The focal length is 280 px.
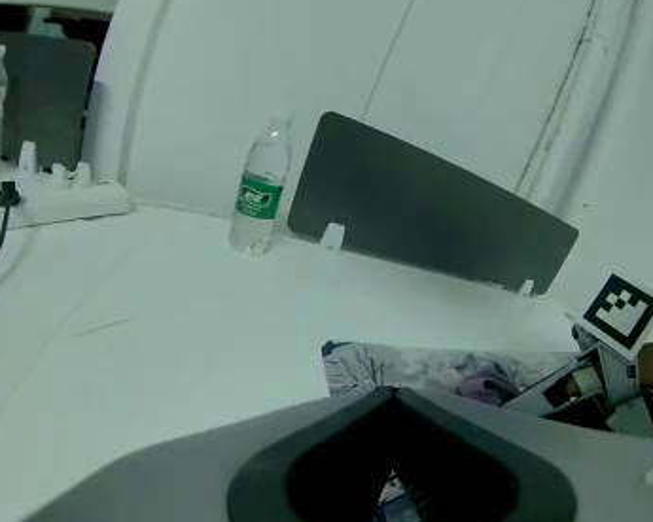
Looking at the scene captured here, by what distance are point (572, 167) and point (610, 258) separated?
342 mm

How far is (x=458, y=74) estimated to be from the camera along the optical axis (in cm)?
55.1

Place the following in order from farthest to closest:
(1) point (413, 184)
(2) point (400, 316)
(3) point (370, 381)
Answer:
(1) point (413, 184) → (2) point (400, 316) → (3) point (370, 381)

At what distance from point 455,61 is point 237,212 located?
58.9cm

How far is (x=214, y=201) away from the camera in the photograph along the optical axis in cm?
62.9

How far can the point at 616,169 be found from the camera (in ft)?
2.056

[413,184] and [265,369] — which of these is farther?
[413,184]

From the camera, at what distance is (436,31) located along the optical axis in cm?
50.3

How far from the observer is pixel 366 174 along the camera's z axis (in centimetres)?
52.2

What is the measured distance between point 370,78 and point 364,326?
51.3 centimetres

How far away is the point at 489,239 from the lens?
61.7 centimetres

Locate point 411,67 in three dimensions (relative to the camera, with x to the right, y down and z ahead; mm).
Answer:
(173, -437, 540)

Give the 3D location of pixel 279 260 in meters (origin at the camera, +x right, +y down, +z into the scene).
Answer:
(-0.079, -0.002, 0.484)

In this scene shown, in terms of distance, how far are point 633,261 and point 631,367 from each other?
0.854 meters

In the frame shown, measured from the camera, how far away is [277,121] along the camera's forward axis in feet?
1.305

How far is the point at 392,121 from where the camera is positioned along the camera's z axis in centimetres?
59.5

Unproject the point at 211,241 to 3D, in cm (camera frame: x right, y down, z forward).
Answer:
(-19.0, -3.2, 46.8)

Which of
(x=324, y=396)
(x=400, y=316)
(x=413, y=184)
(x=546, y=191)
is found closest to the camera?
(x=324, y=396)

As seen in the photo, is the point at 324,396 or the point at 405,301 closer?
the point at 324,396

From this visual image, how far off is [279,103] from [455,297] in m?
0.554

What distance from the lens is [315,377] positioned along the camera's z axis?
0.277m

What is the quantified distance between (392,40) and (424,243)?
0.459 metres

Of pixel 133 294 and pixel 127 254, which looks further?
pixel 127 254
